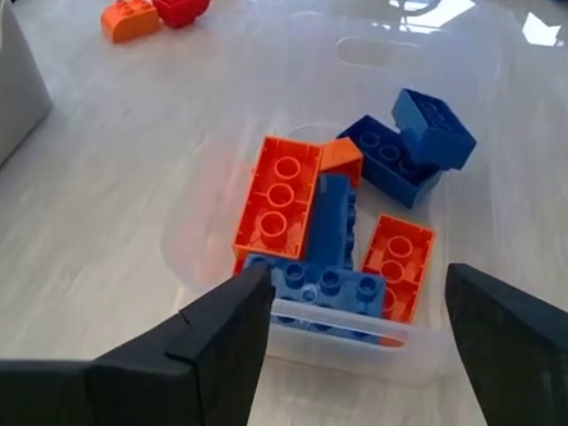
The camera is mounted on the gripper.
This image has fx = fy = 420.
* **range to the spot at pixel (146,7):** 389 mm
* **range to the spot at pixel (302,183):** 213 mm
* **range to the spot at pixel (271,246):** 195 mm
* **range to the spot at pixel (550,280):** 230 mm
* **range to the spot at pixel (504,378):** 75 mm
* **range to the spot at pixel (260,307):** 92 mm
